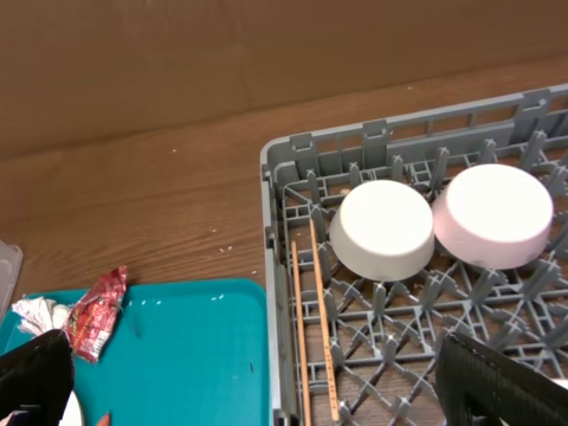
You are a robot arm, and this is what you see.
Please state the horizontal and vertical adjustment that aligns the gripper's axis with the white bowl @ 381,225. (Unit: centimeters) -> right: 13.5, down: 11.2
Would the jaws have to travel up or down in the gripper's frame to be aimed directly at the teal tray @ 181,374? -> down
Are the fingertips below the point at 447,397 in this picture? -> no
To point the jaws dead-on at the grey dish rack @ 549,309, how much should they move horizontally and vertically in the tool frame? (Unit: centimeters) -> right: 30.7, down: 18.6
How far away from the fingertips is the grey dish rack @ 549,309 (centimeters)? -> 43.6
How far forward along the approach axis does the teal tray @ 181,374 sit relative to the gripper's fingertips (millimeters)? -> 272
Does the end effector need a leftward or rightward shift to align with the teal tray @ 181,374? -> left
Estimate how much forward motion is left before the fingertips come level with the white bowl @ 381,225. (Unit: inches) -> 11.6
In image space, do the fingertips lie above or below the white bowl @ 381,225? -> below
